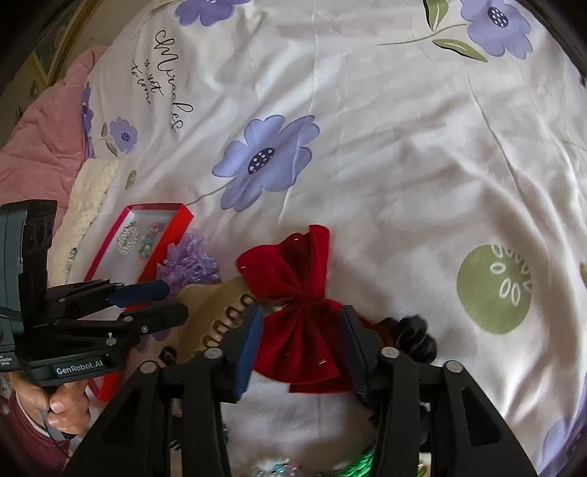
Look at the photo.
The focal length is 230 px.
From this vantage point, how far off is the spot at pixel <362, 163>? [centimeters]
about 21 centimeters

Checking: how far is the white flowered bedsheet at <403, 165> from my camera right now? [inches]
about 7 inches

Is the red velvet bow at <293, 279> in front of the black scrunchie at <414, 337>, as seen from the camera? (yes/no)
no

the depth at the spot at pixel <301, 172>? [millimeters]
about 239 millimeters

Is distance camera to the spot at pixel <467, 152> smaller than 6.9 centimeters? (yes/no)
no

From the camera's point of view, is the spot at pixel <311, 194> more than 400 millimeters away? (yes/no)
no

